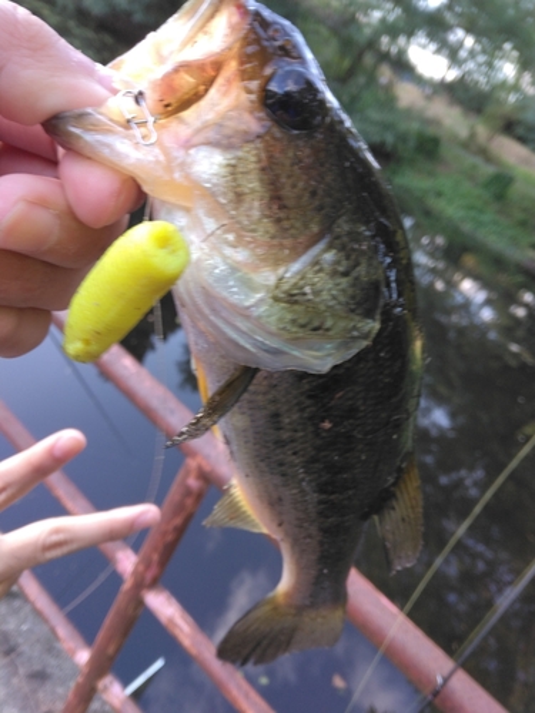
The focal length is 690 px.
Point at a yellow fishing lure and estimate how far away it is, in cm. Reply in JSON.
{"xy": [123, 287], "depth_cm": 19.6}
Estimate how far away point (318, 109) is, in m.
0.23
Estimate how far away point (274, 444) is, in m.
0.28
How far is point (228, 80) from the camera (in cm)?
21.9
